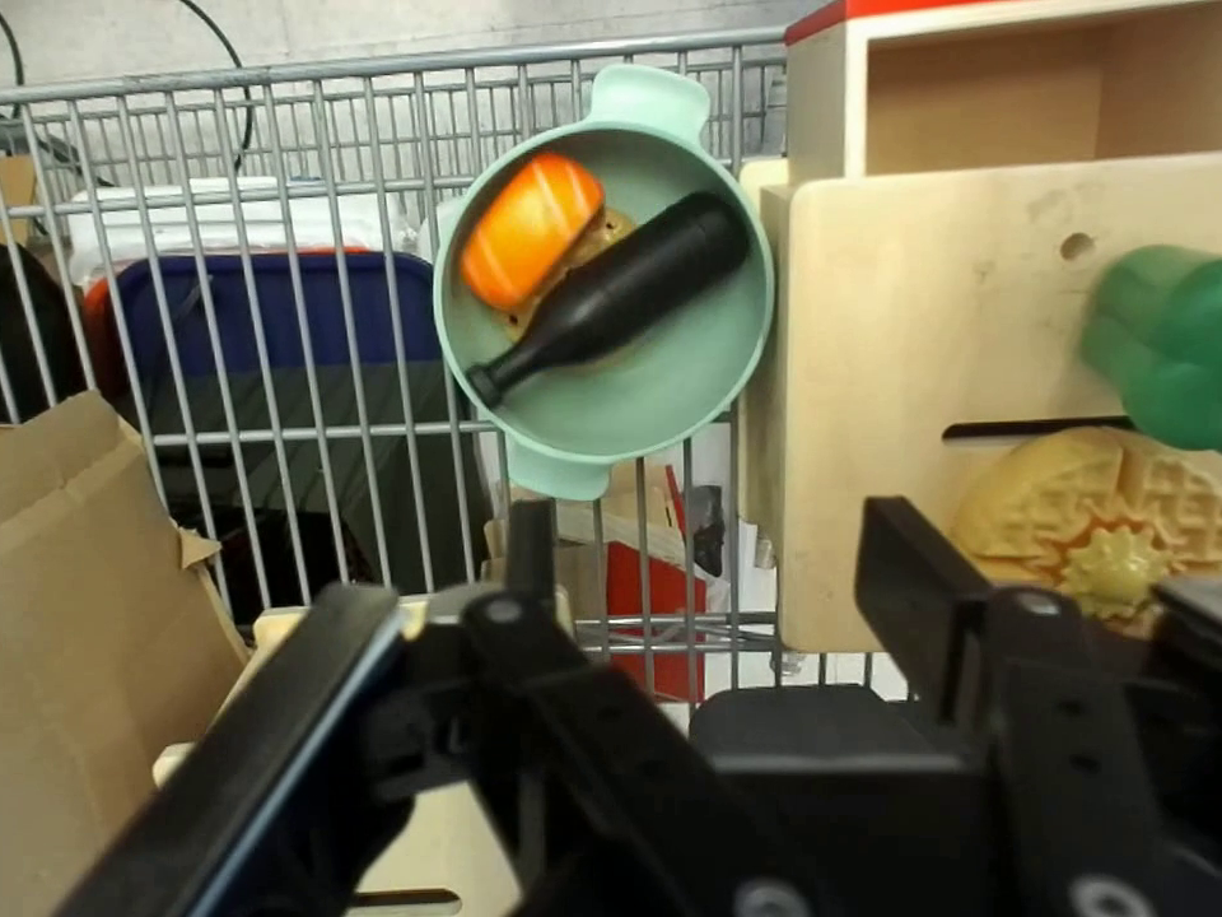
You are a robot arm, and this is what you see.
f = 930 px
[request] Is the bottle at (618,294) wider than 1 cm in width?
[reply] yes
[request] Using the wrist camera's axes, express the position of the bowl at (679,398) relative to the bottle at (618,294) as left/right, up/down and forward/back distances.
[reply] right: 2.5 cm, then down: 3.4 cm, then forward: 3.0 cm
